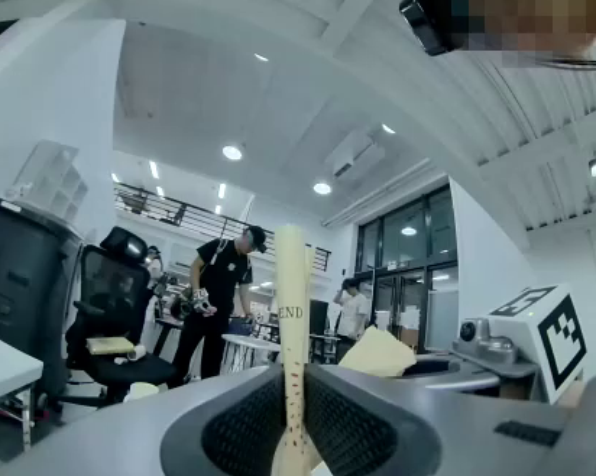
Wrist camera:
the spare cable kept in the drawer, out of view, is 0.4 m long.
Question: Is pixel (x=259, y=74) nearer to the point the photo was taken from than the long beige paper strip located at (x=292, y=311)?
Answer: Nope.

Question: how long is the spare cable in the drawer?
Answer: the spare cable is 0.4 m long.

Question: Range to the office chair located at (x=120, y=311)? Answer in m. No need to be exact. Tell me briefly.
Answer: 1.1 m, roughly.

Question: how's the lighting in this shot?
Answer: bright, with a cool bluish tint

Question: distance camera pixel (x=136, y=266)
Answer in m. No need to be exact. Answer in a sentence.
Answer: Its depth is about 1.3 m.

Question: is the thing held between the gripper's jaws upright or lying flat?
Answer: it's standing upright.

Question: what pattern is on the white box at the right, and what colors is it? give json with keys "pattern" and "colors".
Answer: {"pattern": "square fiducial marker", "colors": ["black", "white"]}

